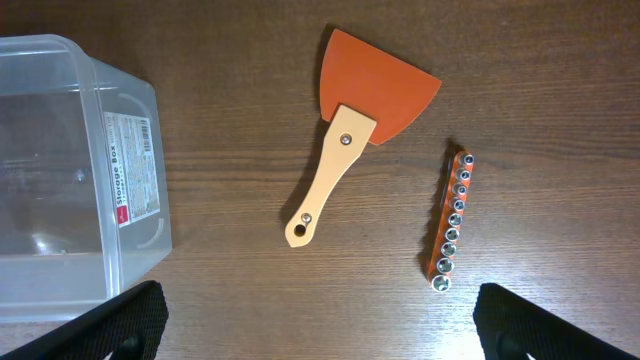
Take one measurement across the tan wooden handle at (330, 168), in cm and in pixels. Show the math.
True size: about 12.9 cm
Endpoints: (292, 246), (358, 113)
Apparent size = sqrt((358 - 292)^2 + (246 - 113)^2) = 148 px
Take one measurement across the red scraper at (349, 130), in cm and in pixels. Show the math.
True size: about 18.3 cm
Endpoints: (292, 246), (388, 54)
Apparent size = sqrt((388 - 292)^2 + (246 - 54)^2) = 215 px
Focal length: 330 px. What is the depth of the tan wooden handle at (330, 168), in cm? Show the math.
Depth = focal length * true size / apparent size = 330 * 12.9 / 148 = 28.8 cm
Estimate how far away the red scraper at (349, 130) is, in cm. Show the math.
Depth = focal length * true size / apparent size = 330 * 18.3 / 215 = 28.1 cm
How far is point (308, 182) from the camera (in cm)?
29.6
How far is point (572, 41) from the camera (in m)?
0.267
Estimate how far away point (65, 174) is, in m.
0.314
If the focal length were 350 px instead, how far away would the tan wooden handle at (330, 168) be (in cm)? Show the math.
Depth = focal length * true size / apparent size = 350 * 12.9 / 148 = 30.5 cm
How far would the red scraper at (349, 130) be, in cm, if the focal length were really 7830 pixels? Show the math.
Depth = focal length * true size / apparent size = 7830 * 18.3 / 215 = 666.5 cm
